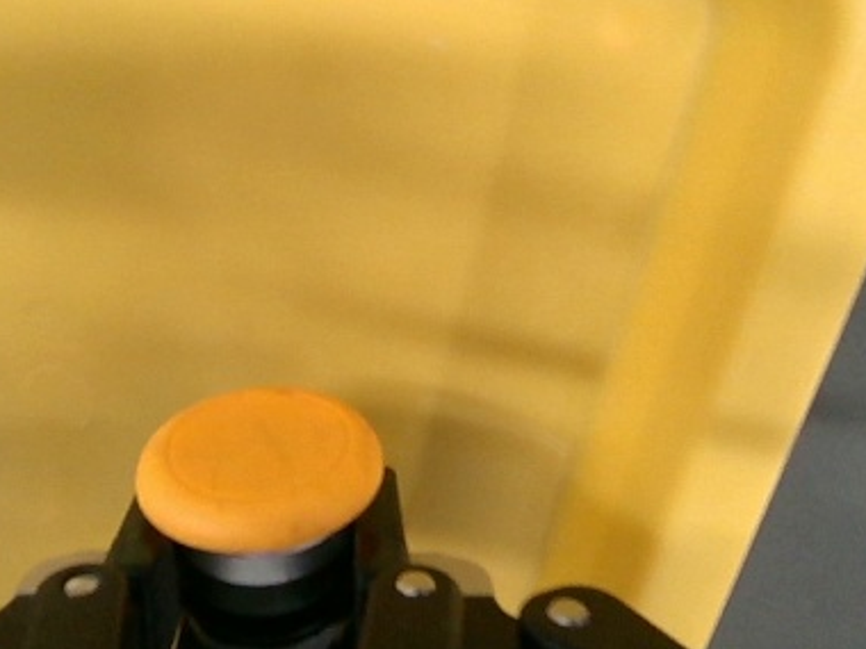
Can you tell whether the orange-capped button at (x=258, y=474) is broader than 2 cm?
yes
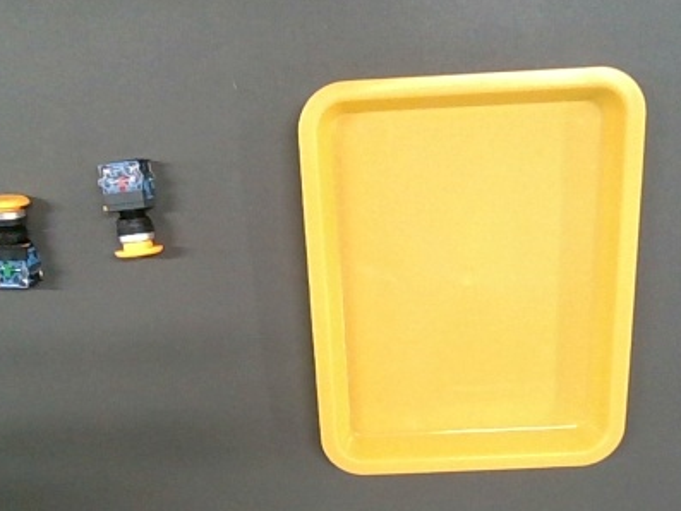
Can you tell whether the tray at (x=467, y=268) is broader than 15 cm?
yes
